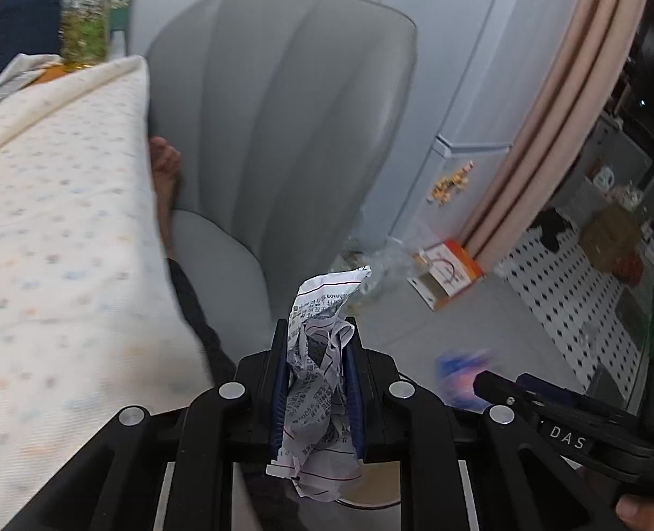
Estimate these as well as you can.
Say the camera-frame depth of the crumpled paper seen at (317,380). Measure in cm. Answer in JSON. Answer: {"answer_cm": 9.6}
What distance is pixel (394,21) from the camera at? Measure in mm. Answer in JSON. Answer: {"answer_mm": 334}
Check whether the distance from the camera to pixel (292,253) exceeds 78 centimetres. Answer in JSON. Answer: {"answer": false}
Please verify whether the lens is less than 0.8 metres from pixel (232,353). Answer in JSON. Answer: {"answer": true}
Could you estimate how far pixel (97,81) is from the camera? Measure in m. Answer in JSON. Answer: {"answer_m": 0.304}
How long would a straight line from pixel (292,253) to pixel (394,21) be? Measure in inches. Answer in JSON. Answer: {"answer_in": 13.9}
